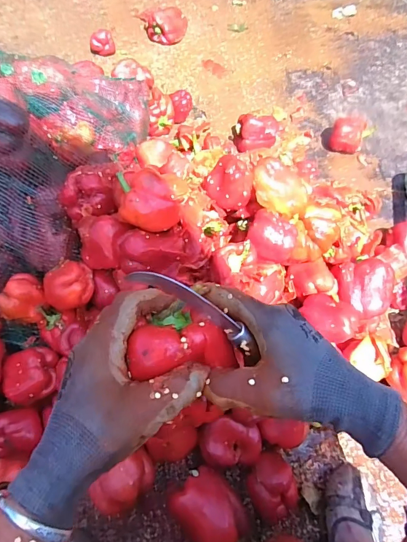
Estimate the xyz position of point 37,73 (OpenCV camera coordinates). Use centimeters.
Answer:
(-32.8, -39.1, 75.3)

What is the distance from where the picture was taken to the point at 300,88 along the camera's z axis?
45.94 inches

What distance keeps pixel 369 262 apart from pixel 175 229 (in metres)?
0.373

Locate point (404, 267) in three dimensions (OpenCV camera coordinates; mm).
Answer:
(395, -8, 746)

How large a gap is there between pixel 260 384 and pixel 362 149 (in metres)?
0.959

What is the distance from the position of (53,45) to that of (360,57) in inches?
40.14

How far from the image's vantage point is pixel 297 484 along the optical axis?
2.096ft

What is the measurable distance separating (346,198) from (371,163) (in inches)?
8.59

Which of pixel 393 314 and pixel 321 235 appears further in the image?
pixel 393 314

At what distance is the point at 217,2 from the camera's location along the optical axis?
1405mm

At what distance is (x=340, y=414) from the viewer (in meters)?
0.256

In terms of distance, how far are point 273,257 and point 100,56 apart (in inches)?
39.71

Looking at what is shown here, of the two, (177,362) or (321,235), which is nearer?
(177,362)

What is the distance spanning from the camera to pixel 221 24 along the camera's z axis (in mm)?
1328

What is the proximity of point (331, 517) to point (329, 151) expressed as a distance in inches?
33.56

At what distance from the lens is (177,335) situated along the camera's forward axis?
0.279 m

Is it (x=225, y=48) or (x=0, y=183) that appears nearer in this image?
(x=0, y=183)

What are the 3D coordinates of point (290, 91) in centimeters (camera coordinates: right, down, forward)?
(26.5, -54.8, 115.9)

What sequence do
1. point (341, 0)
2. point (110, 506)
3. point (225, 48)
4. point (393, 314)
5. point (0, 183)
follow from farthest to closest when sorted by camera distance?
point (341, 0), point (225, 48), point (393, 314), point (0, 183), point (110, 506)

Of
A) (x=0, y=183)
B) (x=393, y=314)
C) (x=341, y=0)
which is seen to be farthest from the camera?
(x=341, y=0)

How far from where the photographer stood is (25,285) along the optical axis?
25.64 inches

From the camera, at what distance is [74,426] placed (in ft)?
0.816

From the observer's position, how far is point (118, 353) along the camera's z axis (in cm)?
26.9
